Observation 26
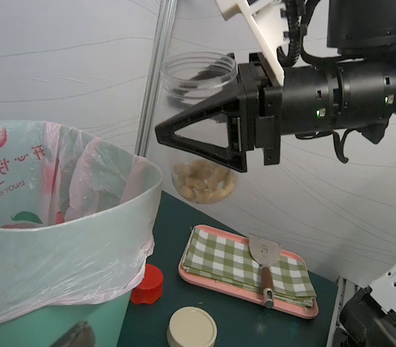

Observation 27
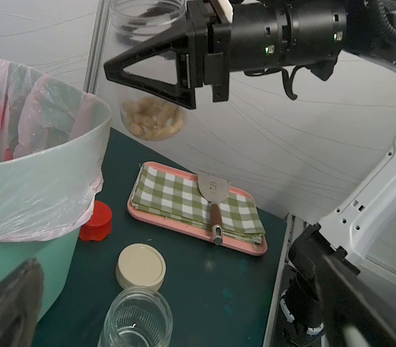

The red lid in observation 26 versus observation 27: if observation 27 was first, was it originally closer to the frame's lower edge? no
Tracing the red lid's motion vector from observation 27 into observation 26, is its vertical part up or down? down
